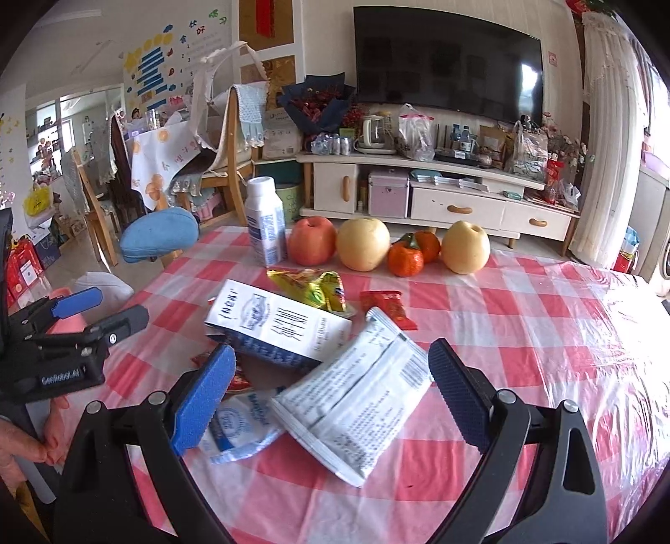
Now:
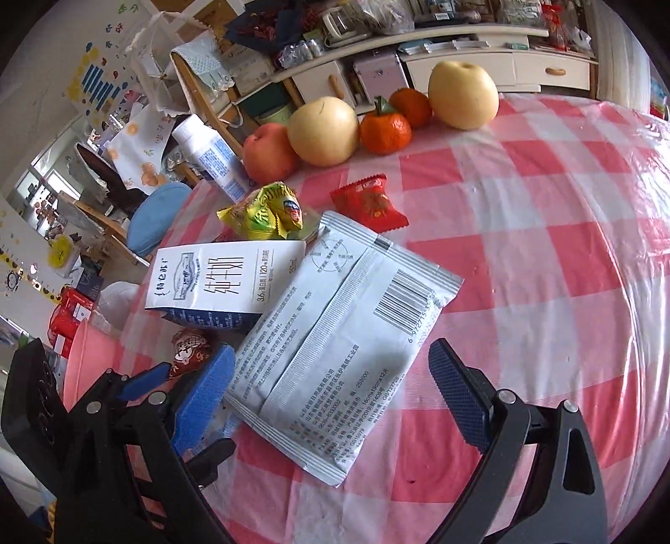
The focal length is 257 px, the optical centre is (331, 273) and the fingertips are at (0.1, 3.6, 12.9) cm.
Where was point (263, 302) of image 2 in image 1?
[319, 353]
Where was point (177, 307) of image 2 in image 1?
[245, 334]
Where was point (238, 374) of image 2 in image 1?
[305, 395]
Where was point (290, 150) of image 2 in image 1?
[332, 246]
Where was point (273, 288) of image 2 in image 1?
[327, 345]
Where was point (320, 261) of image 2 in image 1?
[371, 337]
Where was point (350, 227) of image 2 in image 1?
[387, 322]
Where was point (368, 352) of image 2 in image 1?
[394, 396]
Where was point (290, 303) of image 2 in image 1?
[352, 357]
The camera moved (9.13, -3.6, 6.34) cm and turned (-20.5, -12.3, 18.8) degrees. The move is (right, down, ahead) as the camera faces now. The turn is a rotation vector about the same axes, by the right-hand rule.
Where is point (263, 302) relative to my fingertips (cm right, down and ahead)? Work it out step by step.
In image 1: (319, 353)
Lens distortion: small
Without the rotation = (319, 353) rotated by (20.5, 12.3, -18.8) degrees = (385, 251)
Parallax in x = 385 - 263 = 122 px
Pixels from centre = 385 - 331 = 54 px
Depth = (focal length · move right - pixels from centre · move ahead) / parallax = (257 · 9.13 - 54 · 6.34) / 122 = (2346.41 - 342.36) / 122 = 2004.05 / 122 = 16.4 cm
Right of the camera ≈ -4.5 cm
Down from the camera ≈ 2.0 cm
Offset = (right, down, depth) - fingertips = (-4.5, 2.0, 16.4) - (0.1, 3.6, 12.9) = (-4.6, -1.6, 3.5) cm
Would closing now pinch that exact spot? no
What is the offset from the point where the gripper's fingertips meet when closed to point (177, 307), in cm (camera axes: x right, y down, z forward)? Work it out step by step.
In image 1: (245, 334)
Lens distortion: too large to triangulate
Estimated depth ≈ 15.9 cm
Right of the camera ≈ -11.0 cm
Down from the camera ≈ 2.5 cm
Offset = (right, down, depth) - fingertips = (-11.0, 2.5, 15.9) - (0.1, 3.6, 12.9) = (-11.1, -1.1, 3.0) cm
Would closing now pinch that exact spot? no
